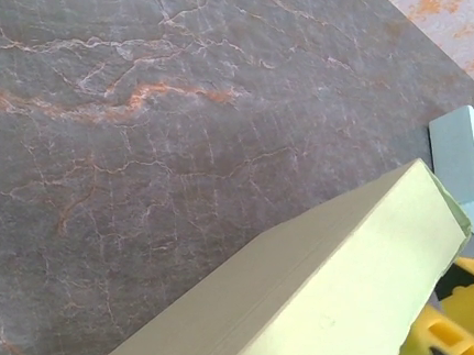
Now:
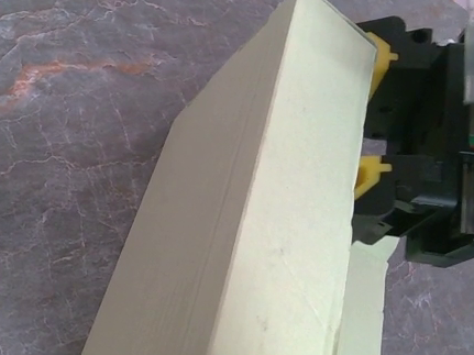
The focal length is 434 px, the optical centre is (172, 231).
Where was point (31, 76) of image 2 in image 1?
[143, 93]
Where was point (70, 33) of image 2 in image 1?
[173, 62]
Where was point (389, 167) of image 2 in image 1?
moved
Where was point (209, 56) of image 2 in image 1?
[275, 95]
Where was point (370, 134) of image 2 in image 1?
moved
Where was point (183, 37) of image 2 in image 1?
[255, 76]
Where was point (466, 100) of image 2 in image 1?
moved
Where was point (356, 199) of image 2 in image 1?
moved
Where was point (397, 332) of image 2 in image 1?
out of view
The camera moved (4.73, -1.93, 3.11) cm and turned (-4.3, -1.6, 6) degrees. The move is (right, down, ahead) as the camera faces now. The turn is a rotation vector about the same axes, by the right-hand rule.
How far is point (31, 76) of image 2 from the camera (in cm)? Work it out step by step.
In image 1: (143, 93)
Lens distortion: small
With the camera's turn undone = (143, 93) rotated by (4.3, 1.6, -6) degrees = (138, 60)
Parallax in x = 138 - 31 = 107 px
Pixels from centre = 138 - 172 = -34 px
Depth = (focal length * move right - pixels from centre * move ahead) / parallax = (434 * 4.73 - (-34) * 3.11) / 107 = (2052.82 - (-105.74)) / 107 = 2158.56 / 107 = 20.2 cm
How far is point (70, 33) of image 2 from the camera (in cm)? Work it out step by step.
In image 1: (173, 62)
Lens distortion: small
With the camera's turn undone = (173, 62) rotated by (4.3, 1.6, -6) degrees = (165, 24)
Parallax in x = 165 - 70 = 95 px
Pixels from centre = 165 - 172 = -7 px
Depth = (focal length * move right - pixels from centre * move ahead) / parallax = (434 * 4.73 - (-7) * 3.11) / 95 = (2052.82 - (-21.77)) / 95 = 2074.59 / 95 = 21.8 cm
